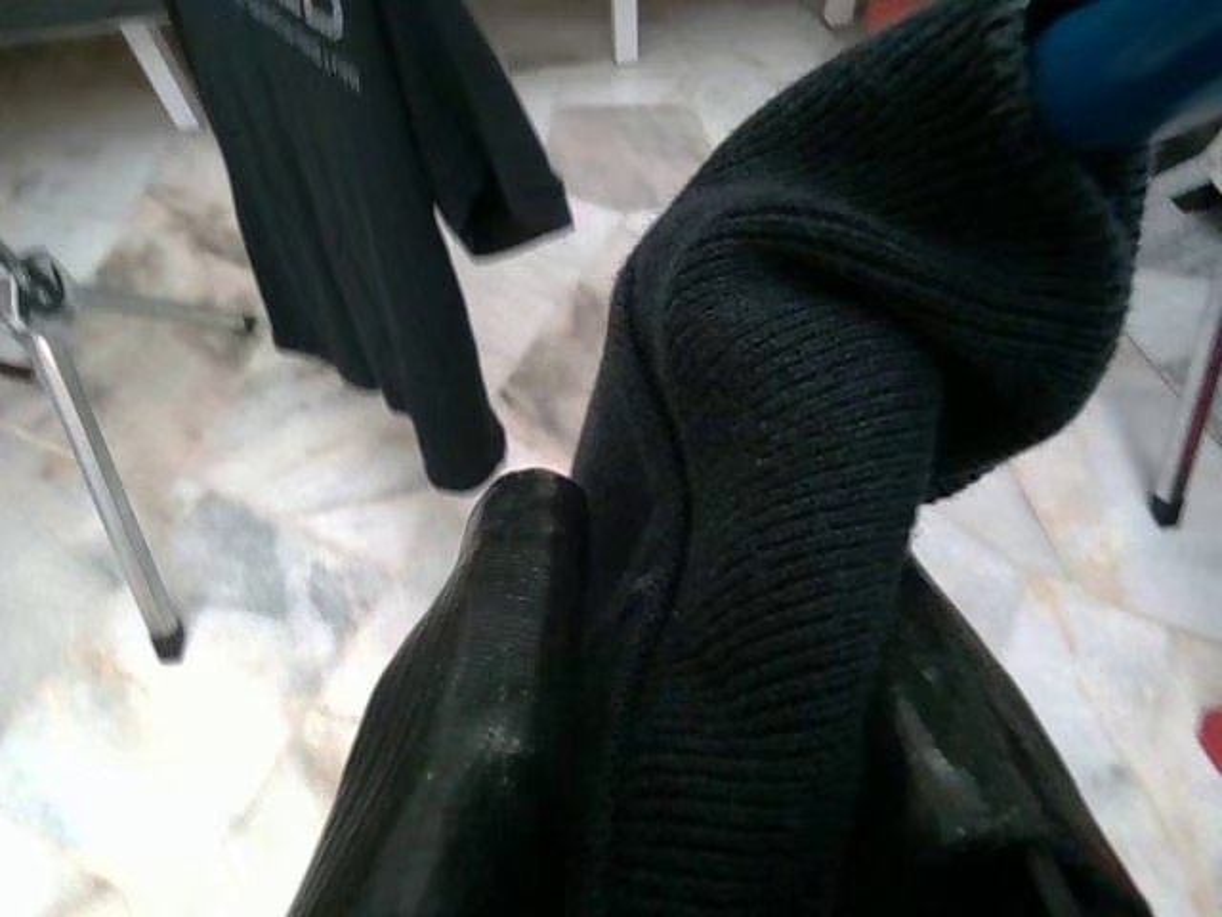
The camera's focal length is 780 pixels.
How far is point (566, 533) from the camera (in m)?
0.074
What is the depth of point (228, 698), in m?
0.770
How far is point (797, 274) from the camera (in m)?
0.062
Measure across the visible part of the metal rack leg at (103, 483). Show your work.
True size ≈ 34.2 cm
Opposite edges: (38, 331), (179, 658)
Apparent size = √((179 - 38)² + (658 - 331)²) = 356 px
